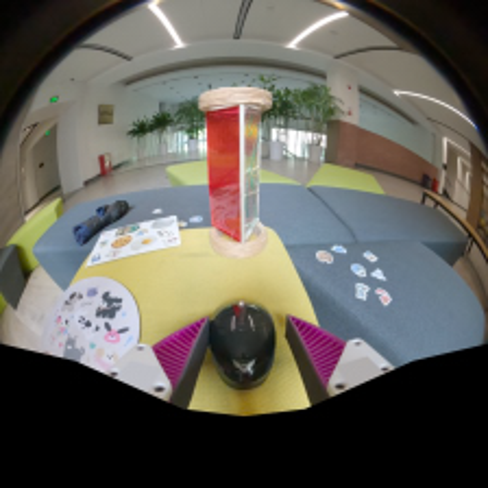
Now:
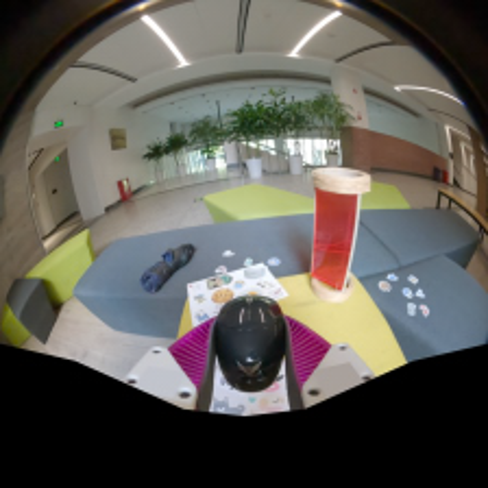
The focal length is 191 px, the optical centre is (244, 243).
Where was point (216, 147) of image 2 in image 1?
[201, 128]
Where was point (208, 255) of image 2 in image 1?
[139, 213]
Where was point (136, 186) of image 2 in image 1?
[117, 161]
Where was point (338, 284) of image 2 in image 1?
[234, 232]
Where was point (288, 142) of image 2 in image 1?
[273, 130]
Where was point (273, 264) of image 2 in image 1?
[194, 221]
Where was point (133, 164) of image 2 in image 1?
[117, 140]
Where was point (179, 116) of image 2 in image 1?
[170, 96]
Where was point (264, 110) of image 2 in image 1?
hidden
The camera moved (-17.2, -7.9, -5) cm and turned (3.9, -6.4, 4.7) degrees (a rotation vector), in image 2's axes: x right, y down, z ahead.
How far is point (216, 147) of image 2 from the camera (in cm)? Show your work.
Match in image 1: (201, 128)
Lens distortion: too large to triangulate
Depth: about 557.4 cm
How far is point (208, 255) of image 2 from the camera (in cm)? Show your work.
Match in image 1: (139, 213)
Lens distortion: too large to triangulate
Depth: about 66.8 cm
